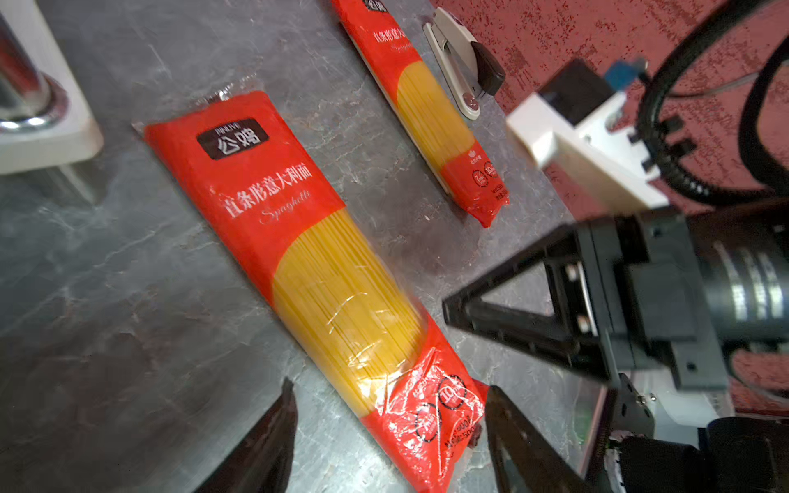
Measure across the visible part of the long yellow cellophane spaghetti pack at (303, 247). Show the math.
Physical size ≈ 28.1 cm
Opposite edges: (200, 110), (460, 455)
Size in the image = sqrt((460 - 200)^2 + (455 - 110)^2) = 432 px
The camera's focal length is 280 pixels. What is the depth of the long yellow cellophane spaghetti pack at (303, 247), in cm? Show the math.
Depth = focal length * physical size / size in the image = 280 * 28.1 / 432 = 18.2 cm
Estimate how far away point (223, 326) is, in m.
0.171
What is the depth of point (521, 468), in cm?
7.0
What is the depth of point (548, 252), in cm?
12.8
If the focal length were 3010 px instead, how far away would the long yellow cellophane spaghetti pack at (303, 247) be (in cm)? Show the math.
Depth = focal length * physical size / size in the image = 3010 * 28.1 / 432 = 195.8 cm
